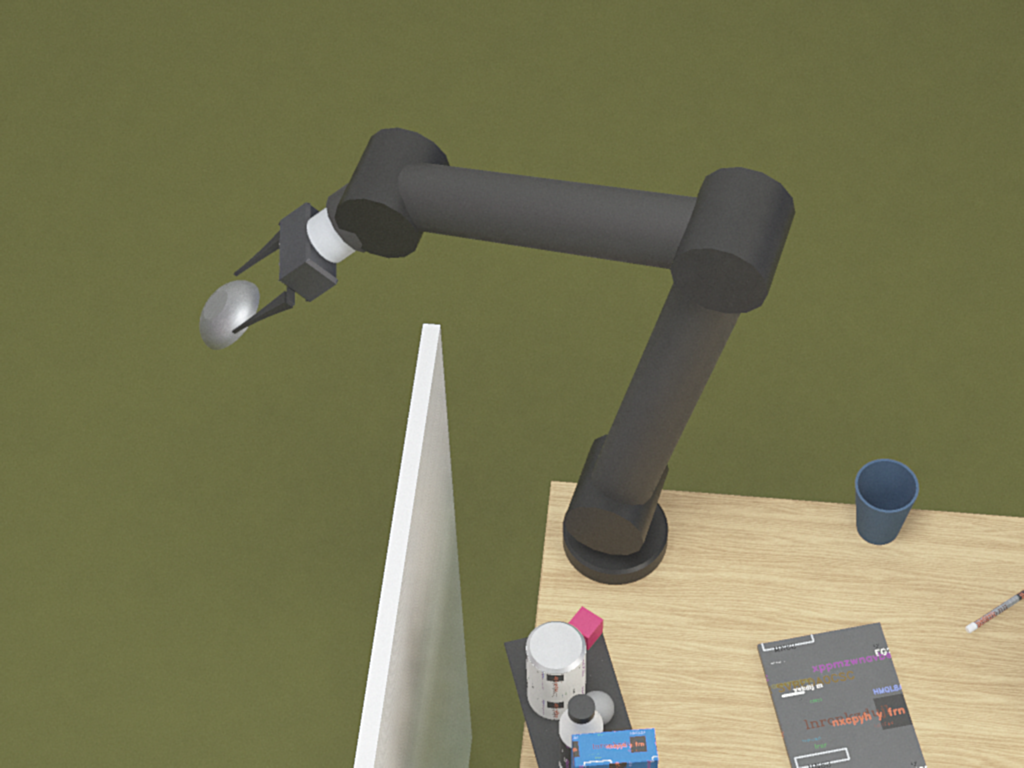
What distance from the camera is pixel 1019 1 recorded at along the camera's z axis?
4.525 m

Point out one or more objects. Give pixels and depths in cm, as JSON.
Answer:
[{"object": "bowl", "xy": [227, 313], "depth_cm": 269.7}, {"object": "block", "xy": [588, 625], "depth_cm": 259.2}]

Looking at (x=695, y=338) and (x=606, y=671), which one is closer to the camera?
(x=695, y=338)

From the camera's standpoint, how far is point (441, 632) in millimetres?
2988

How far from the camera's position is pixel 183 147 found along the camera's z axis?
434.7cm

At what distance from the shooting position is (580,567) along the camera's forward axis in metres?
2.835

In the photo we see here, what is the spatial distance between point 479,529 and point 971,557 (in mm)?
1178

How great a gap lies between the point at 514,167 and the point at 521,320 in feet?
1.197

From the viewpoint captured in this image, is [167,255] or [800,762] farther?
[167,255]

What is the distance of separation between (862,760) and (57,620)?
5.238 ft

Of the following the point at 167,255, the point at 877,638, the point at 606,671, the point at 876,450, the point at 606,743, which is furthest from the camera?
the point at 167,255

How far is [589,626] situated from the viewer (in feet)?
8.500

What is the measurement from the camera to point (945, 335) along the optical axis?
4056 millimetres

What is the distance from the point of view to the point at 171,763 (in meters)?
3.604

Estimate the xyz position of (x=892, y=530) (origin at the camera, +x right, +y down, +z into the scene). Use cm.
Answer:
(48.1, 18.5, 283.1)

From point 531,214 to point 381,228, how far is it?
22.2 cm

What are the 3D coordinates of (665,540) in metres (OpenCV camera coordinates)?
(0.195, 0.198, 2.840)

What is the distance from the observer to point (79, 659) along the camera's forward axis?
3.714 metres
